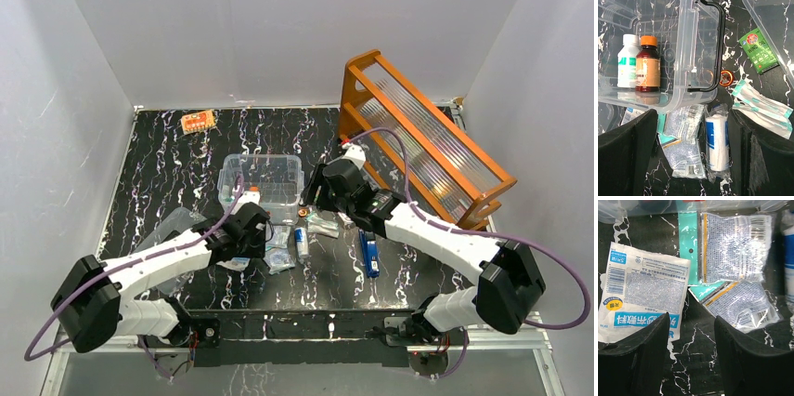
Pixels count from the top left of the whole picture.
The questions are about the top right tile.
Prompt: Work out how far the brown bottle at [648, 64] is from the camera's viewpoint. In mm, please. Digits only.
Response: 315

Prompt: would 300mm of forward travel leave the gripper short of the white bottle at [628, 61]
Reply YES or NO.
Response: NO

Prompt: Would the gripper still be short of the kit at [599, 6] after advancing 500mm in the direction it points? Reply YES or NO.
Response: NO

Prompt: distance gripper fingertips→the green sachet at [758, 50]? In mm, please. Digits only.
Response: 152

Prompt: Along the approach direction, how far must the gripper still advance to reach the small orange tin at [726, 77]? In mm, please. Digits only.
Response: 118

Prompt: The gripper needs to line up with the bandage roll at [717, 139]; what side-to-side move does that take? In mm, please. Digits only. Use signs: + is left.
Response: -31

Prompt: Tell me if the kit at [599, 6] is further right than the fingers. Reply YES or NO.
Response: NO

